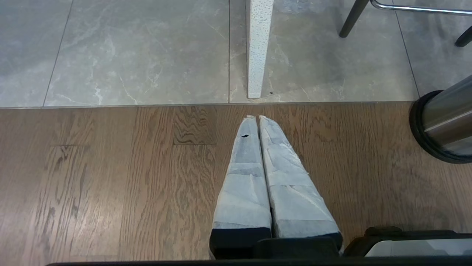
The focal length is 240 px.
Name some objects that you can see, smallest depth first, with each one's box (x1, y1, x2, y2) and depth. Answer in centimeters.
- white speckled panel: [246, 0, 274, 98], 44.0 cm
- metal trash can: [410, 75, 472, 164], 62.3 cm

